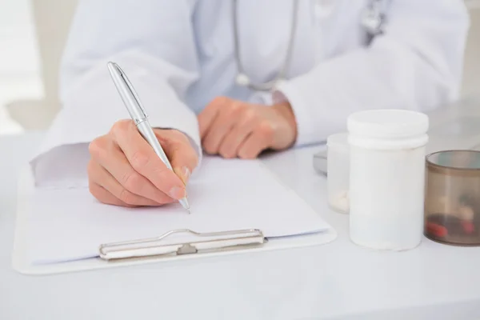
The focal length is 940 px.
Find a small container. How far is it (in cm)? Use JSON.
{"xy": [387, 178], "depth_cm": 64.1}
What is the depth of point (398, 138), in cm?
63.2
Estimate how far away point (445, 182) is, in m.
0.664
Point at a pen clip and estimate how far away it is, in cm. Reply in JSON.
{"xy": [132, 91], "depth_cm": 73.2}
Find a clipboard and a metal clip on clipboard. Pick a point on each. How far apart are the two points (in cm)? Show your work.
Clipboard: at (156, 244), depth ~ 65.8 cm
Metal clip on clipboard: at (182, 246), depth ~ 65.5 cm
Gap across the image ~ 1.9 cm
Depth gap = 65.8 - 65.5 = 0.3 cm
Distance = sqrt(gap across the image**2 + depth gap**2) = sqrt(1.9**2 + 0.3**2) = 1.9 cm
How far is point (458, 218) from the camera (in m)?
0.661
